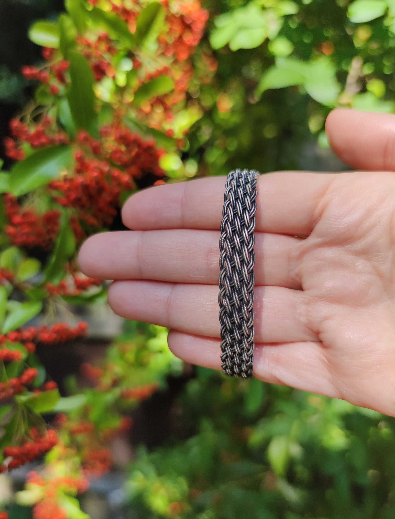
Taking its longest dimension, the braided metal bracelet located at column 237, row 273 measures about 7.0 centimeters.
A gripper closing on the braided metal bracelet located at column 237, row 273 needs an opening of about 1.1 centimeters.
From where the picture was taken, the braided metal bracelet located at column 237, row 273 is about 14.5 centimeters away.
